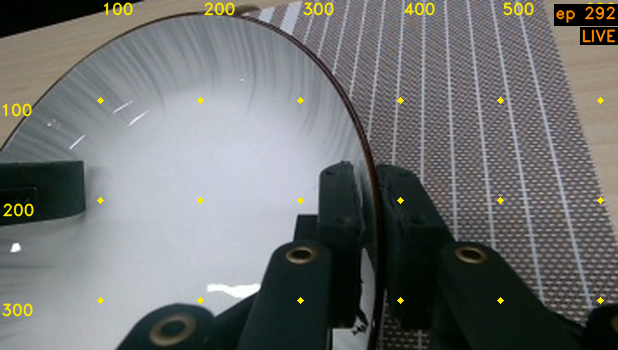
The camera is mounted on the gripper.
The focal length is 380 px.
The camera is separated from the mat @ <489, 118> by 16.5 centimeters.
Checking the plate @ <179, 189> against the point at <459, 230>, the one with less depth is the point at <459, 230>.
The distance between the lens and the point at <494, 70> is 18.0 centimeters.
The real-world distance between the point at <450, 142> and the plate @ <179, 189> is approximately 12.2 centimeters.
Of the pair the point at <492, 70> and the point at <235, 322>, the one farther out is the point at <492, 70>.
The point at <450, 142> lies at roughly 16.5 centimeters from the camera.
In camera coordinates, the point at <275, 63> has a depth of 13.9 centimeters.
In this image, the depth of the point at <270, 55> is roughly 13.9 centimeters.
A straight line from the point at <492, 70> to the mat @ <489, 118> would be 3.1 centimeters long.
